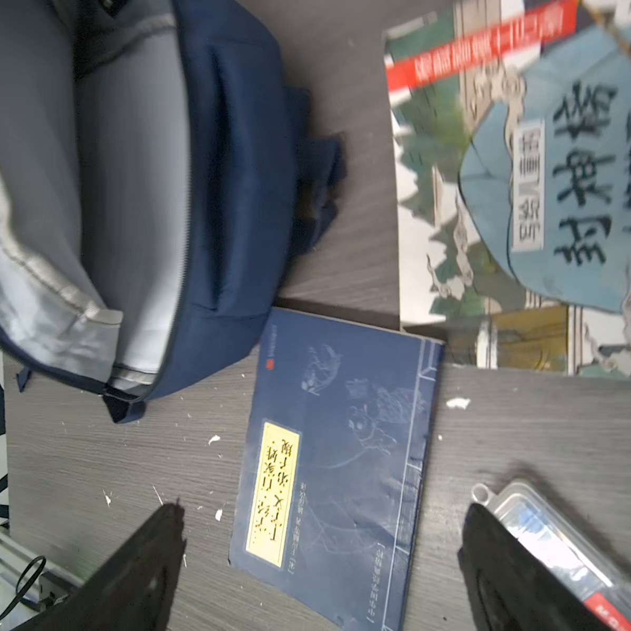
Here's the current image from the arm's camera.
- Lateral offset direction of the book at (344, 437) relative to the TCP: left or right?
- right
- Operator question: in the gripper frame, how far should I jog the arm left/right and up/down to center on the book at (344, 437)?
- 1 cm to the right, 9 cm down
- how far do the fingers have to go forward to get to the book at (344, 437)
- roughly 12 cm
